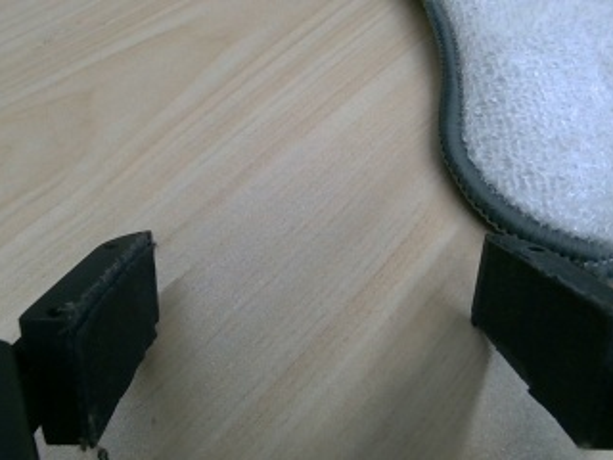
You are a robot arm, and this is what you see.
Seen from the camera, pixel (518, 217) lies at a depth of 12.0 cm.
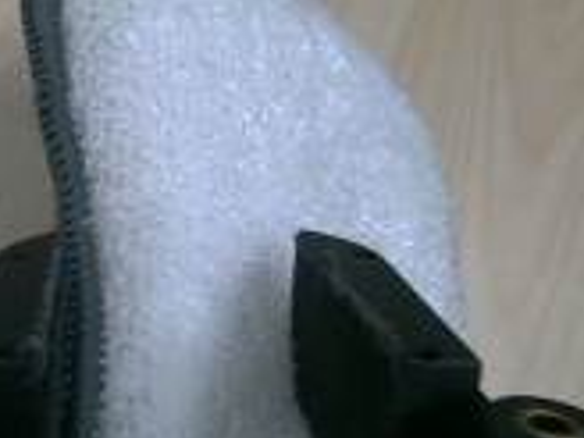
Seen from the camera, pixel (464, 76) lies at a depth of 20.4 cm.
